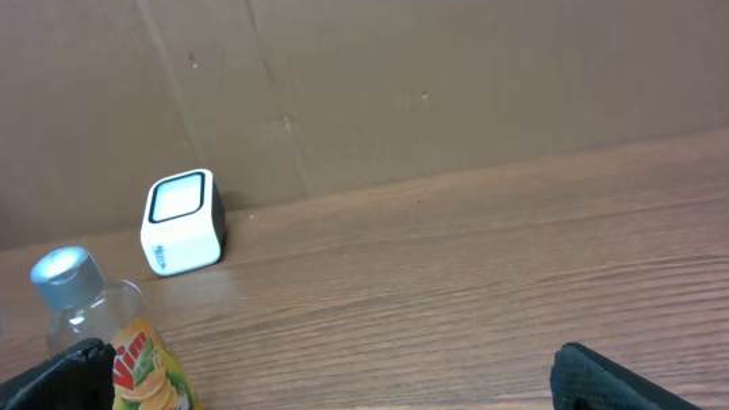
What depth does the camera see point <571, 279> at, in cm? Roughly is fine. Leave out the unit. 38
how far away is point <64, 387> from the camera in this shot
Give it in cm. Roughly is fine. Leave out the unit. 8
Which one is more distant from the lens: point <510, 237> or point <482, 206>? point <482, 206>
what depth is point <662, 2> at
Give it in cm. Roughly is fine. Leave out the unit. 51
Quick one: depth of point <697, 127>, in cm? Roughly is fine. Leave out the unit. 57
